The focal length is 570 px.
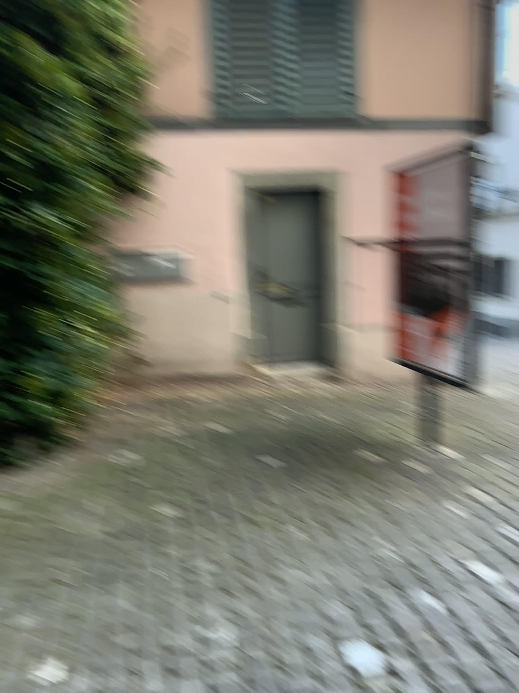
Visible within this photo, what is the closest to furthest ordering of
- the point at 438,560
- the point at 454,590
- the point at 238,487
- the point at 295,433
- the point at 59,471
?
the point at 454,590
the point at 438,560
the point at 238,487
the point at 59,471
the point at 295,433

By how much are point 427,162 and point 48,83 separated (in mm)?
2429

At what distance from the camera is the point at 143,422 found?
434 centimetres

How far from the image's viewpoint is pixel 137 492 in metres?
3.05

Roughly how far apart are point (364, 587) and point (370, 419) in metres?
2.38

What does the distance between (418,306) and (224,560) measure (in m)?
2.09

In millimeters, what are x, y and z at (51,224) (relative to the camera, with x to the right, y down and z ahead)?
(-1348, -742, 3736)

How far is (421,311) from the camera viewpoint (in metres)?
3.67

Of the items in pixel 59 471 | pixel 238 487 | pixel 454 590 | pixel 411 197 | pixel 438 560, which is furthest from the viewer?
pixel 411 197

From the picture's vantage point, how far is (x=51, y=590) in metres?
2.16

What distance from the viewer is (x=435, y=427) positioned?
4.29 meters

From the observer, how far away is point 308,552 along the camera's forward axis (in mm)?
2443

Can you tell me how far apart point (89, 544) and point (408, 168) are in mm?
2859

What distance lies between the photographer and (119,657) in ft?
5.91

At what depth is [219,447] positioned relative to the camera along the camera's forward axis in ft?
12.5

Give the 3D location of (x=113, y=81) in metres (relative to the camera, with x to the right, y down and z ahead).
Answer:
(-1.12, -1.98, 4.42)

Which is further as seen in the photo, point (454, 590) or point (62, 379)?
point (62, 379)

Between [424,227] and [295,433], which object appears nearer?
[424,227]

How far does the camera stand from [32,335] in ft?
12.1

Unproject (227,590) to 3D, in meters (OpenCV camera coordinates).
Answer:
(-0.12, 0.94, 2.16)

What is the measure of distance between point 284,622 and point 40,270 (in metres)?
2.60

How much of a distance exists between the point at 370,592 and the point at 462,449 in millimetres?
1932
